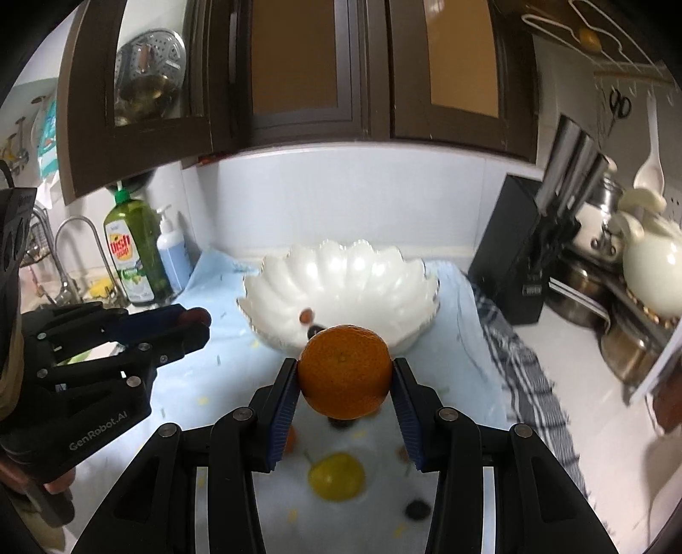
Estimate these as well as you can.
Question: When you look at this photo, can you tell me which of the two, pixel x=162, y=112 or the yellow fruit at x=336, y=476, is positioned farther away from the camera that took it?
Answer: pixel x=162, y=112

